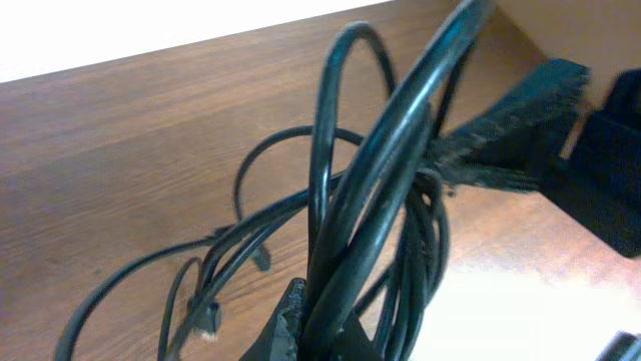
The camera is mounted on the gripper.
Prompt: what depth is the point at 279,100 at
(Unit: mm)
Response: ~538 mm

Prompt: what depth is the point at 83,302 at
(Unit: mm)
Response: ~357 mm

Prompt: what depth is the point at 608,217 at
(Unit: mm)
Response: ~142 mm

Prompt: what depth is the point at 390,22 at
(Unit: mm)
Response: ~687 mm

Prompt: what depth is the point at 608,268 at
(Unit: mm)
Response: ~541 mm

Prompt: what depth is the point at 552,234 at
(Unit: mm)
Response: ~544 mm

